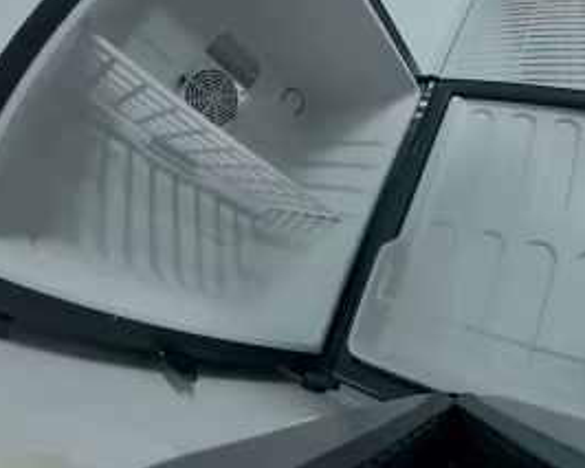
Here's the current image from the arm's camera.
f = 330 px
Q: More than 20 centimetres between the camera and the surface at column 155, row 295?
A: yep
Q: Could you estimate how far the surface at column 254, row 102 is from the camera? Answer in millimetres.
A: 549 millimetres
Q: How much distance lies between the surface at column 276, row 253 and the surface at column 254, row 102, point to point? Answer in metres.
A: 0.244 metres
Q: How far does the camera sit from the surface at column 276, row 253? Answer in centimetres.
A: 53.6 centimetres
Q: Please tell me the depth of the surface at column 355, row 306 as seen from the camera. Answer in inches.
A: 16.1 inches
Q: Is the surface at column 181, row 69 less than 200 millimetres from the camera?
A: nope
